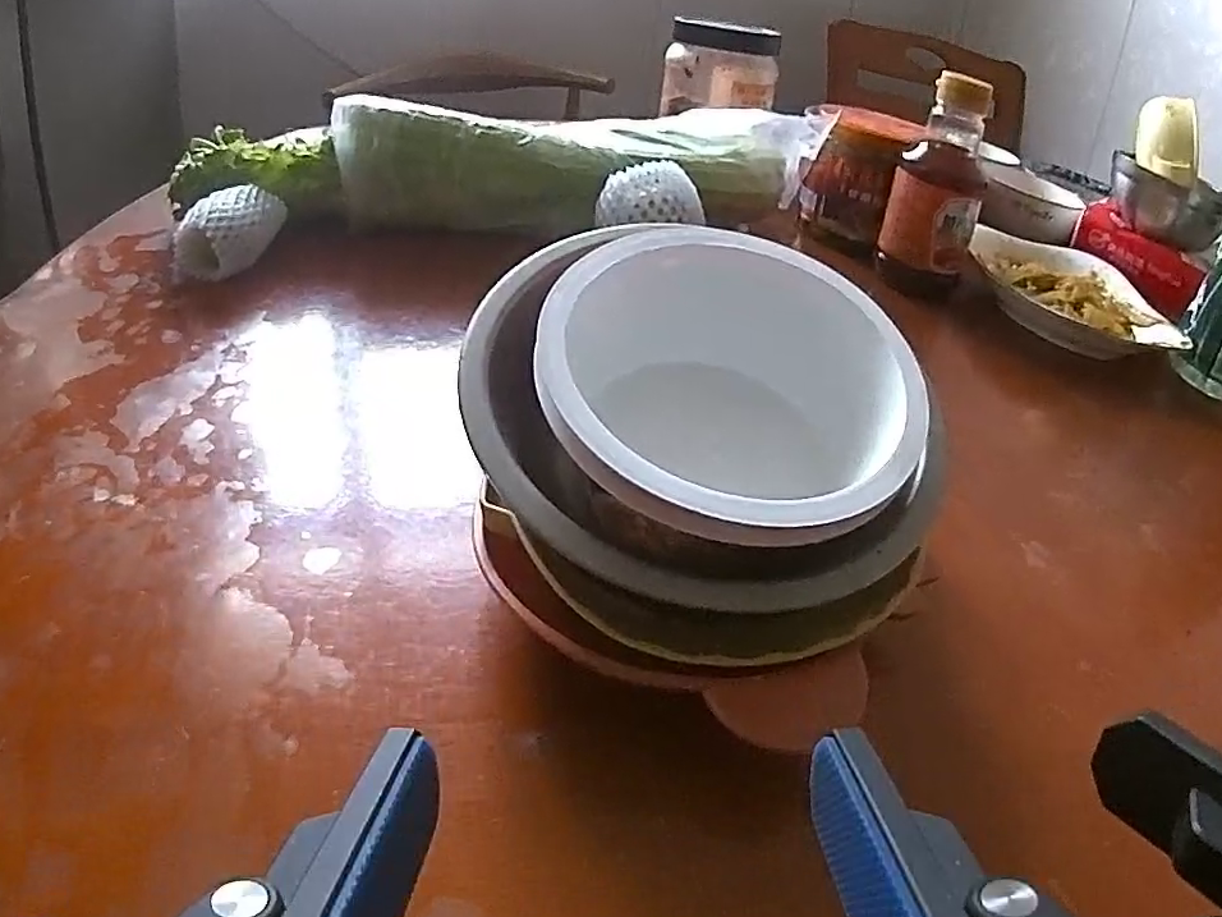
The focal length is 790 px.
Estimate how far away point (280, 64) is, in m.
1.101
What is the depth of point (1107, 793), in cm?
10.8
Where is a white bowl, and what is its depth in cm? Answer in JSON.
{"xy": [713, 377], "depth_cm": 25.7}
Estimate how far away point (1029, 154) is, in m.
1.219
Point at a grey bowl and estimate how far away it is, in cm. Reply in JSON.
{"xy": [514, 446], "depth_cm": 20.1}
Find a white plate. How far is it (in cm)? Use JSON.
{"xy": [997, 250], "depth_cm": 52.5}
